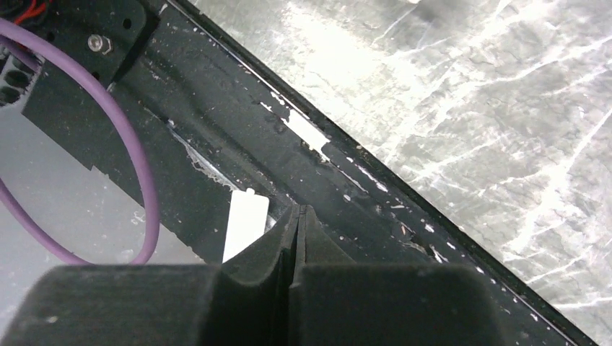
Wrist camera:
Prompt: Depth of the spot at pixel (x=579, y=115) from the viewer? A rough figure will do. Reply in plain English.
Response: Relative to the camera, the spot at pixel (x=579, y=115) sits at a depth of 7 inches.

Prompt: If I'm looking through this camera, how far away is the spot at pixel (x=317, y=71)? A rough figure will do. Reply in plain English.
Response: The camera sees the spot at pixel (x=317, y=71) at a depth of 7 inches.

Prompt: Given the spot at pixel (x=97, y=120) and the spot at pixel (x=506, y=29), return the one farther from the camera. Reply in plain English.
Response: Comparing the spot at pixel (x=506, y=29) and the spot at pixel (x=97, y=120), the more distant object is the spot at pixel (x=97, y=120).

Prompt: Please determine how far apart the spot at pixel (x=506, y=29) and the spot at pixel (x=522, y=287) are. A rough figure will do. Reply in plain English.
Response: The Euclidean distance from the spot at pixel (x=506, y=29) to the spot at pixel (x=522, y=287) measures 6 inches.

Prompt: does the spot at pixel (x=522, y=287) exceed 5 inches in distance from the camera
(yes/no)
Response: yes

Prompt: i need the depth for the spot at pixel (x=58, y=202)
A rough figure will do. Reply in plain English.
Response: As far as I can tell, the spot at pixel (x=58, y=202) is 9 inches from the camera.

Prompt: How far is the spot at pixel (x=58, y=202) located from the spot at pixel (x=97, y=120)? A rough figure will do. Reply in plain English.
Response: The straight-line distance between the spot at pixel (x=58, y=202) and the spot at pixel (x=97, y=120) is 3 inches.

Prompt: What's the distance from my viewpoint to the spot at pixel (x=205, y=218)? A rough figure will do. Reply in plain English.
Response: Relative to the camera, the spot at pixel (x=205, y=218) sits at a depth of 8 inches.

